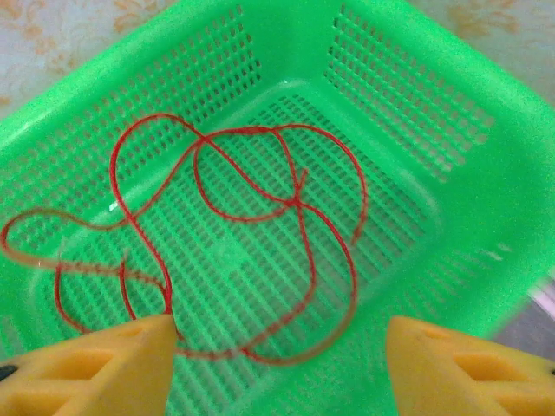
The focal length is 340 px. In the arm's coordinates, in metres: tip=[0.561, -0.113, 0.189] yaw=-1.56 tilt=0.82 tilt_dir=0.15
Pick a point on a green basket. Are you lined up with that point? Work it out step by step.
Green basket: at (449, 139)
Going straight down, the gripper lands at: (313, 330)
Gap right in the picture ≈ 0.096 m
Gap up in the picture ≈ 0.117 m
Picture right, in the arm's axes = (cos(yaw), sin(yaw)) = (cos(-1.56), sin(-1.56)) = (0.011, -1.000)
Picture up, in the arm's axes = (-sin(yaw), cos(yaw)) = (1.000, 0.011)
Move = gap right · picture right + gap up · picture up = 0.096 · (0.011, -1.000) + 0.117 · (1.000, 0.011) = (0.118, -0.095) m
Target = tip + move = (0.561, -0.113) + (0.118, -0.095) = (0.679, -0.208) m
Distance to move = √(0.118² + (-0.095)²) = 0.151 m
Lined up (within 0.02 m)? 0.151 ≥ 0.02, so no
